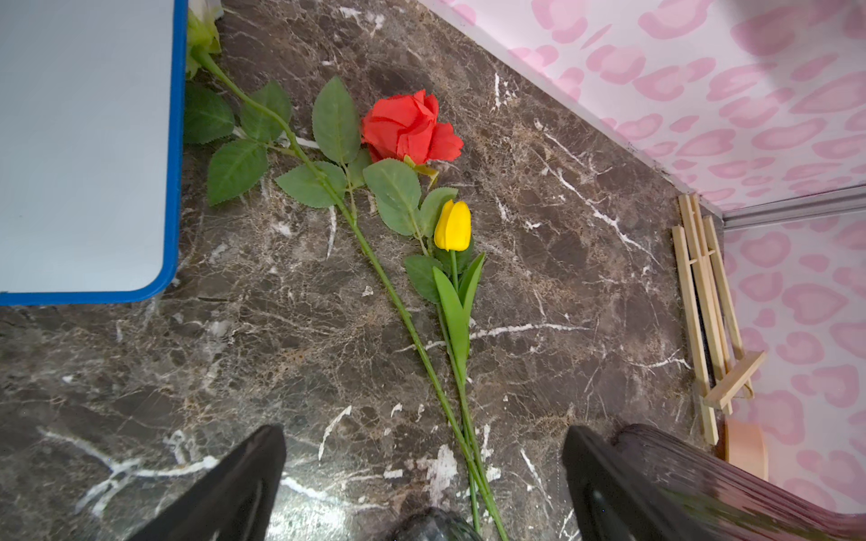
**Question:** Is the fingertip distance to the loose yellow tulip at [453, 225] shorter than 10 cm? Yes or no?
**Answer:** No

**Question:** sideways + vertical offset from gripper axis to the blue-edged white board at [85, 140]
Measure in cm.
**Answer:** left 18.3, up 7.3

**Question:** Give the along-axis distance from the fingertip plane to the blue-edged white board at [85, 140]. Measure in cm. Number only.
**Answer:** 11.3

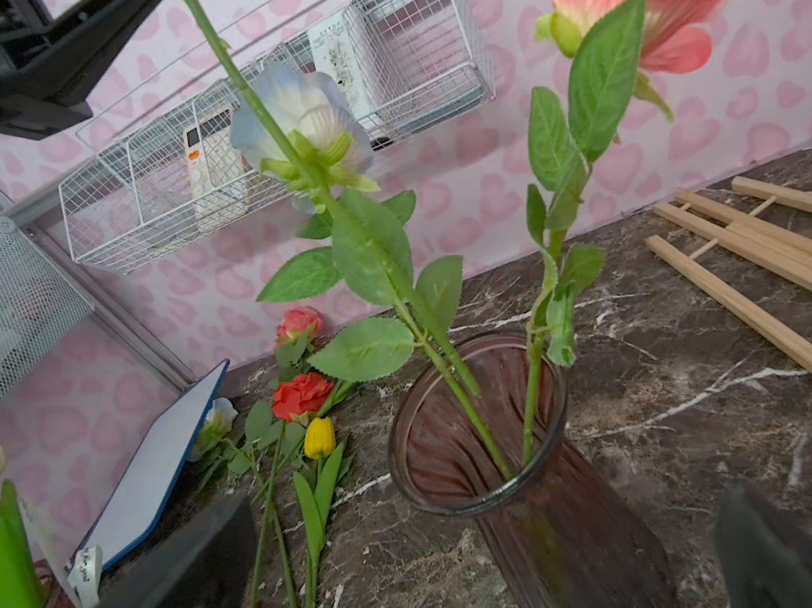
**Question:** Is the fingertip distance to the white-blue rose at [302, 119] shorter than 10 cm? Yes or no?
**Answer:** No

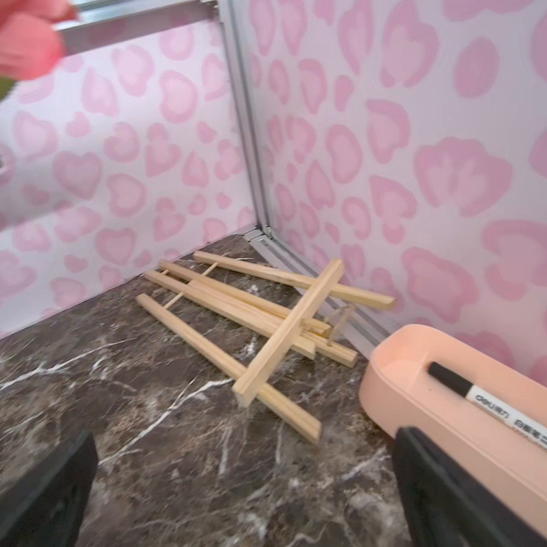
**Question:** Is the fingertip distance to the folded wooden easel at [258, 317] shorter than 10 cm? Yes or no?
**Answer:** No

